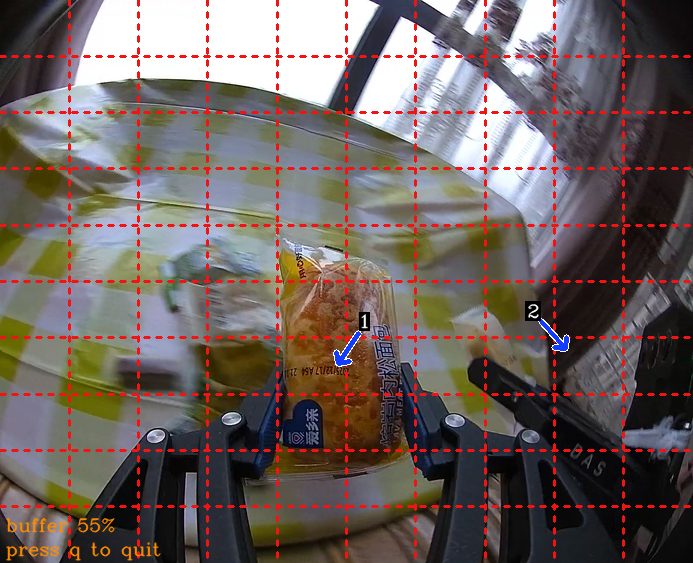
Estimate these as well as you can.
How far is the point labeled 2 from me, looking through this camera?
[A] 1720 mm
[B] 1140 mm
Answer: [B] 1140 mm
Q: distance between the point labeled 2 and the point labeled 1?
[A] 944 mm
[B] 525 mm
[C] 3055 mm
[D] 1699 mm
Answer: [D] 1699 mm
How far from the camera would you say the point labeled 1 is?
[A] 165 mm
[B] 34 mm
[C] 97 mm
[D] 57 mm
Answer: [C] 97 mm
